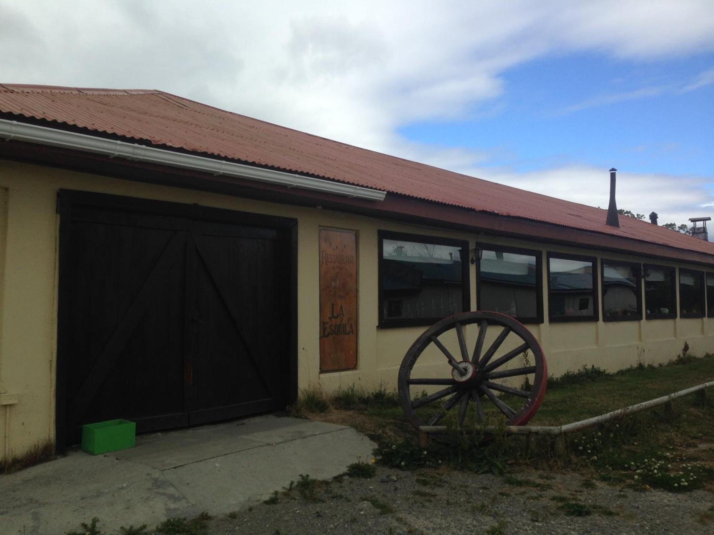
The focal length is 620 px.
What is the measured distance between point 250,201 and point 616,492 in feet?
14.7

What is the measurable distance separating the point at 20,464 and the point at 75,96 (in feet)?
14.2

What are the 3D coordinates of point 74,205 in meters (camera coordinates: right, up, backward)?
(-2.49, 0.54, -5.43)

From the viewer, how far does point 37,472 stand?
469 cm

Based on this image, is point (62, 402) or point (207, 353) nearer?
point (62, 402)

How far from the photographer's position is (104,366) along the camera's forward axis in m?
5.62

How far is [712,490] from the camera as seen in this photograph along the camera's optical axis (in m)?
4.68

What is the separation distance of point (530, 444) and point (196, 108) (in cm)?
732

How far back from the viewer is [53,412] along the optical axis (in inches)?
201

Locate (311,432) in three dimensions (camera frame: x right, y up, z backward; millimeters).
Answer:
(-438, -1572, -5898)

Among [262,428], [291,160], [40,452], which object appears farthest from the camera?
[291,160]

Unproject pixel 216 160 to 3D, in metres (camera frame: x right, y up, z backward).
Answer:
(-1.30, 0.99, -5.72)

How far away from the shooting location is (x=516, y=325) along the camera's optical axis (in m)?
5.91

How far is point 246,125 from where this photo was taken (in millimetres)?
10133

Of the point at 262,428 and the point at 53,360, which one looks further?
the point at 262,428

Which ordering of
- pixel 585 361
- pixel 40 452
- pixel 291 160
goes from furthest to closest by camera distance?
pixel 585 361, pixel 291 160, pixel 40 452

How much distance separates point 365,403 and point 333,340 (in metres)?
0.86

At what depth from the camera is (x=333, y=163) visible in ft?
29.9

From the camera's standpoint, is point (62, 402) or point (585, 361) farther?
point (585, 361)

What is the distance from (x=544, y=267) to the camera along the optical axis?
37.5 ft

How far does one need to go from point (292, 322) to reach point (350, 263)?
1.24 m

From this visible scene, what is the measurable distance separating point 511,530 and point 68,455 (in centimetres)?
357

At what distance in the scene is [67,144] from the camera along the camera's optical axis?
15.6ft
